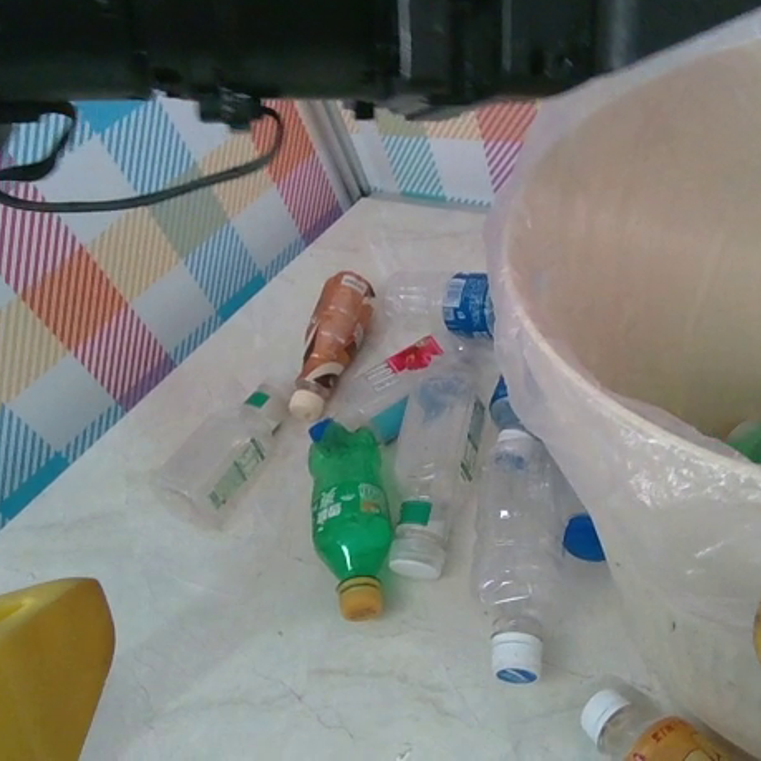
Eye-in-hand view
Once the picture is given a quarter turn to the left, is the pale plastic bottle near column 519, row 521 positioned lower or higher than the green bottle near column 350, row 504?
Higher.
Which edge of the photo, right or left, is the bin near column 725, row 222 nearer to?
Right.
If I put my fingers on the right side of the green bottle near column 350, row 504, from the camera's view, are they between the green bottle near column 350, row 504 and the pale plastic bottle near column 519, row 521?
Yes.
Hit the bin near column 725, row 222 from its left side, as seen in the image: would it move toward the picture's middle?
No.
